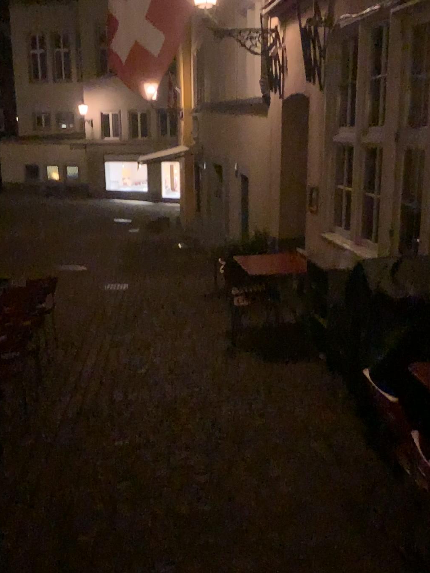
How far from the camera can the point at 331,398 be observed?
4.80 m

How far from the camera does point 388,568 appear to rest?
8.81 ft

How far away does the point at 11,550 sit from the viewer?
291 cm

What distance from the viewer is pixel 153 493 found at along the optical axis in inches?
133

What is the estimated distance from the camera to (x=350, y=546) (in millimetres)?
2846

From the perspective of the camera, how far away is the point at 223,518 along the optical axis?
3110 mm

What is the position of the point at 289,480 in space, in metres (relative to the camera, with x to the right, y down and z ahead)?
(0.39, 1.01, 3.50)

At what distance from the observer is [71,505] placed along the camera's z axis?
10.8 feet

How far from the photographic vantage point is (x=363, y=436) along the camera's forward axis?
13.3 ft

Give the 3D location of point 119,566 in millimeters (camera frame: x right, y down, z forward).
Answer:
(-394, 1149, 2761)

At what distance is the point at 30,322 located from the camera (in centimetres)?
457

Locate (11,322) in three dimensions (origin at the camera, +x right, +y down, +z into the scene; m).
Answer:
(-1.38, 0.24, 4.53)
